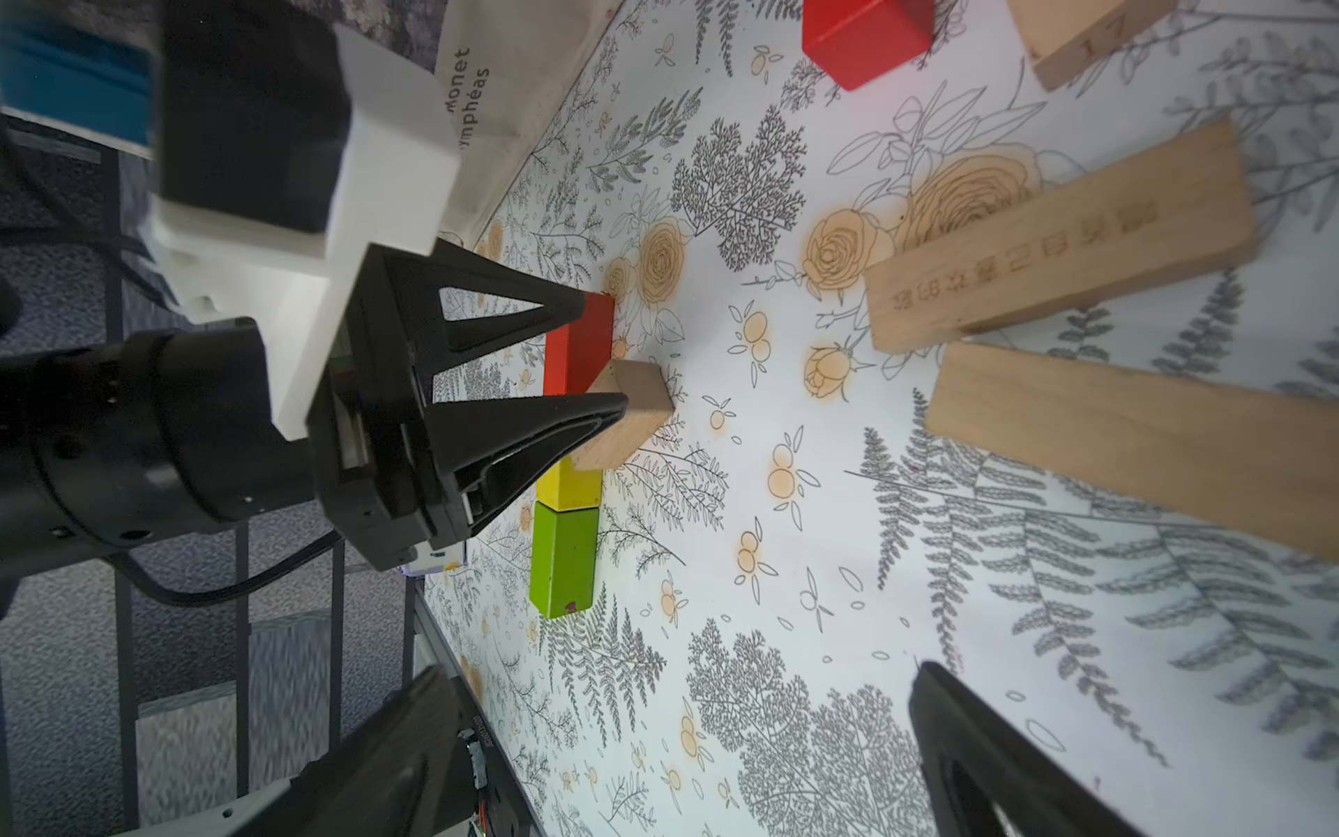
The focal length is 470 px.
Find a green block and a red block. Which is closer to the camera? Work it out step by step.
Green block: at (565, 530), depth ≈ 28.0 cm
Red block: at (862, 36), depth ≈ 14.0 cm
Comparison: 14.0 < 28.0
Answer: red block
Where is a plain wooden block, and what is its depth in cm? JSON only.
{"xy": [1151, 222], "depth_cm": 9.7}
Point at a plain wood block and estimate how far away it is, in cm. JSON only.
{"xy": [634, 379], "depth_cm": 23.3}
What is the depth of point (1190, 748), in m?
0.102
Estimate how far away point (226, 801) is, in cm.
56.9
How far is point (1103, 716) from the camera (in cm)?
11.4
